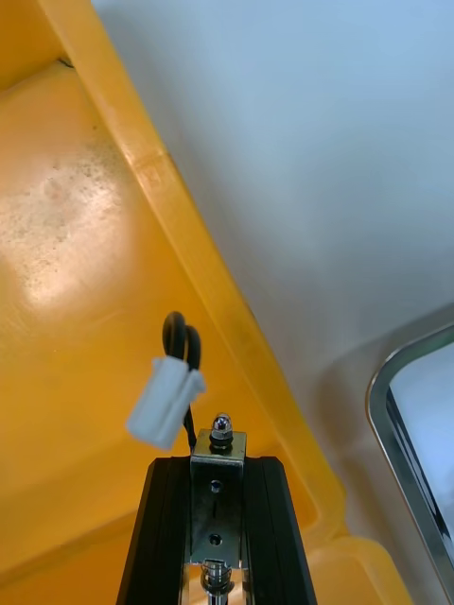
Question: Camera distance of point (349, 217)? Answer in cm. A rough figure will do. Spell it out.
Answer: twenty-two centimetres

Question: What distance is point (199, 501) from the camera at? Answer in cm. A rough figure will do. Spell it out.
Answer: ten centimetres

Question: Tell me how far into the scene point (106, 602) sits, measured from the camera. Answer in cm. A rough figure will do. Spell it out.
Answer: twenty-two centimetres

Question: How far off is point (21, 95) from whoever took this picture? Answer in cm. A rough figure will do. Spell it out.
Answer: twenty centimetres

Question: what depth is point (434, 400) at
Answer in cm. A rough figure will do. Spell it out.
Answer: twenty-six centimetres

Question: How far back from the lens is point (39, 227)? Answer in cm. A rough figure will do. Spell it out.
Answer: twenty-one centimetres

Question: Can you tell how far point (106, 132) is from the camera? Answer in cm. A rough figure will do. Spell it out.
Answer: twenty centimetres

